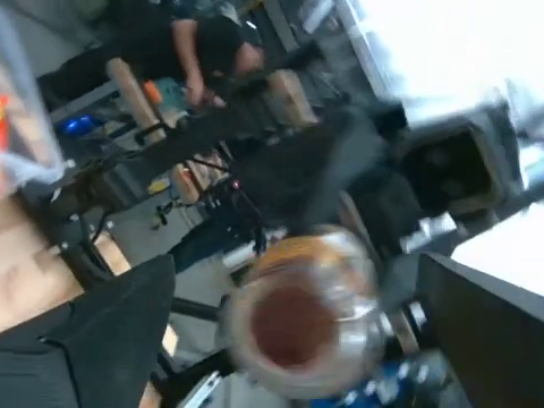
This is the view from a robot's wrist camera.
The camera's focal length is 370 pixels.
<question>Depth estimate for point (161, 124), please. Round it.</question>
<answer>6 ft</answer>
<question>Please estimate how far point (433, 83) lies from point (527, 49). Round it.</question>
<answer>3 ft</answer>
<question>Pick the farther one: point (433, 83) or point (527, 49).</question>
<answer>point (433, 83)</answer>
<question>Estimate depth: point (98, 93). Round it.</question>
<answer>6 ft</answer>
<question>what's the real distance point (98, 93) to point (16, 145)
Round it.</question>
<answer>5 ft</answer>
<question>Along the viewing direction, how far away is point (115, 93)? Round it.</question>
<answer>6 ft</answer>
